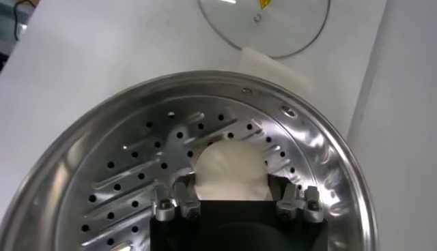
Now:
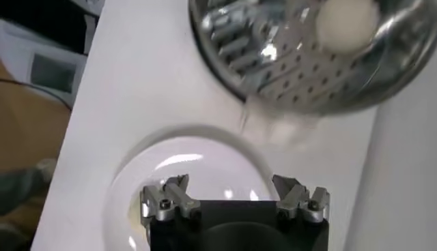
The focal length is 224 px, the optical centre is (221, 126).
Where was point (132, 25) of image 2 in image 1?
[14, 156]
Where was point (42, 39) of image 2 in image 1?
out of view
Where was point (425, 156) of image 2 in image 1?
out of view
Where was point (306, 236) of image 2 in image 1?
on the gripper
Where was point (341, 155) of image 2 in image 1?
out of view
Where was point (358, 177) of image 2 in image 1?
out of view
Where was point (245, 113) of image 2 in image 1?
out of view
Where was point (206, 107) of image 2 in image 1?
out of view
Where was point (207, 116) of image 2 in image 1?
out of view
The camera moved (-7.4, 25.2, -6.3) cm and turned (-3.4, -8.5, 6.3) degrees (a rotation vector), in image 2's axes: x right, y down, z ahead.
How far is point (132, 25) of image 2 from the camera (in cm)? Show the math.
Same point in image 1: (14, 156)
Lens distortion: small
With the camera's turn undone = (14, 156) rotated by (3.4, 8.5, -6.3) degrees = (73, 158)
Shift in y = 158 - 25 = 133 px
Pixels from centre = 158 - 126 = 32 px
Depth = (focal length * move down - pixels from centre * move ahead) / shift = (224 * 25.2 - 32 * (-6.3)) / 133 = (5644.8 - (-201.6)) / 133 = 5846.4 / 133 = 44.0 cm
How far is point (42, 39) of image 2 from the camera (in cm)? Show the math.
Same point in image 1: out of view, so can't triangulate
Depth ~ 84.7 cm
